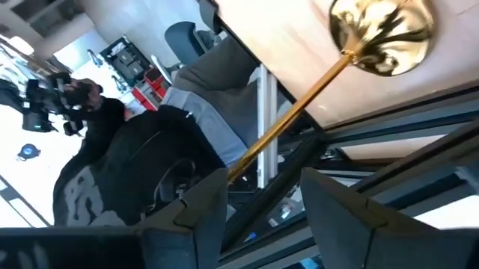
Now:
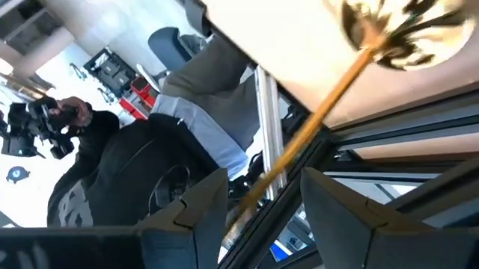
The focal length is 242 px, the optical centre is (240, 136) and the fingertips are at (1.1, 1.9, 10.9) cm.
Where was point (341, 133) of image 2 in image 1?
[330, 132]
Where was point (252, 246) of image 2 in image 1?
[239, 226]
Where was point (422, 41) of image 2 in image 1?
[390, 52]
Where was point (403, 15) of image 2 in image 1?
[378, 29]
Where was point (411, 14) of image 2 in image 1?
[384, 29]
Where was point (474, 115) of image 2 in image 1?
[434, 119]
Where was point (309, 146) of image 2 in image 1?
[301, 142]
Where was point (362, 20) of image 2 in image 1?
[346, 27]
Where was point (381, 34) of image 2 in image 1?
[360, 42]
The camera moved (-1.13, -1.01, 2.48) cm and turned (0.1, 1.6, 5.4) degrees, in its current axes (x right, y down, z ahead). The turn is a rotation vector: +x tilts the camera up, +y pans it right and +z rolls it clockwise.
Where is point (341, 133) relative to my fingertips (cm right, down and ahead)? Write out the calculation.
Match in image 1: (330, 132)
Lens distortion: small
Without the rotation = (330, 132) rotated by (-0.1, -1.6, -5.4) degrees = (322, 124)
Parallax in x = 322 - 341 = -19 px
Pixels from centre = 322 - 240 = 82 px
Depth = (focal length * move right - pixels from centre * move ahead) / parallax = (242 * (-1.13) - 82 * 2.48) / (-19) = (-273.46 - 203.36) / (-19) = -476.82 / (-19) = 25.1 cm
Right of the camera = (x - centre x) * depth / focal length = (341 - 240) * 25.1 / 242 = 10.5 cm
Down from the camera = (y - centre y) * depth / focal length = (133 - 136) * 25.1 / 242 = -0.3 cm
From the fingertips = (right, down, depth) - fingertips = (10.5, -0.3, 25.1) - (1.1, 1.9, 10.9) = (9.4, -2.2, 14.2) cm
If I closed now, would that point be between the fingertips? no
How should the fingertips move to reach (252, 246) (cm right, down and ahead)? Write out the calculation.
Match in image 1: (239, 226)
Lens distortion: small
Without the rotation = (239, 226) rotated by (-0.1, -1.6, -5.4) degrees = (241, 226)
Parallax in y = 226 - 246 = -20 px
Pixels from centre = 226 - 136 = 90 px
Depth = (focal length * move down - pixels from centre * move ahead) / parallax = (242 * (-1.01) - 90 * 2.48) / (-20) = (-244.42 - 223.2) / (-20) = -467.62 / (-20) = 23.4 cm
Right of the camera ≈ 1.2 cm
Down from the camera ≈ 10.8 cm
From the fingertips = (right, down, depth) - fingertips = (1.2, 10.8, 23.4) - (1.1, 1.9, 10.9) = (0.1, 8.9, 12.5) cm
If I closed now, would that point be between the fingertips? no
